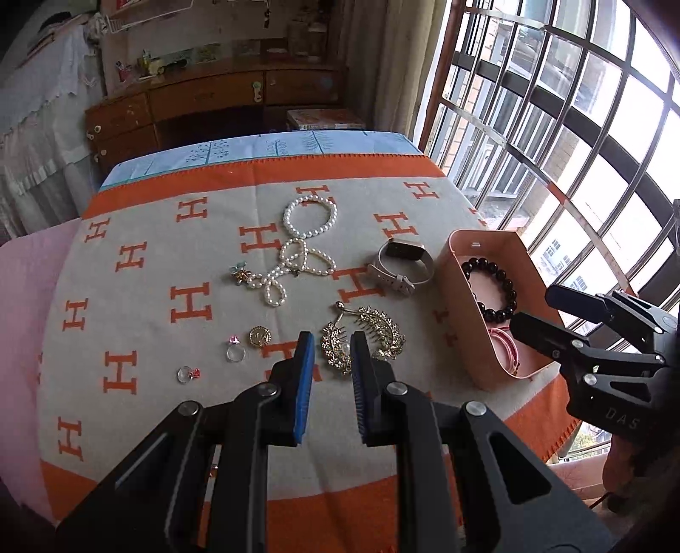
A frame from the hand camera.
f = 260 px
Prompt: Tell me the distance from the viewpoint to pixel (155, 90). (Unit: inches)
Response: around 26.9 in

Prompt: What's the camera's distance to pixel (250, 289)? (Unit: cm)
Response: around 25.3 cm

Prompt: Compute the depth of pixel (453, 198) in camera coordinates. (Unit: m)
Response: around 0.395 m

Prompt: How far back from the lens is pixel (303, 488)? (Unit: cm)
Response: around 14.5 cm

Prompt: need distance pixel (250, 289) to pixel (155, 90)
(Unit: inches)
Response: around 41.8 in

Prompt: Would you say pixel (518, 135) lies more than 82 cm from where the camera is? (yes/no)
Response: no

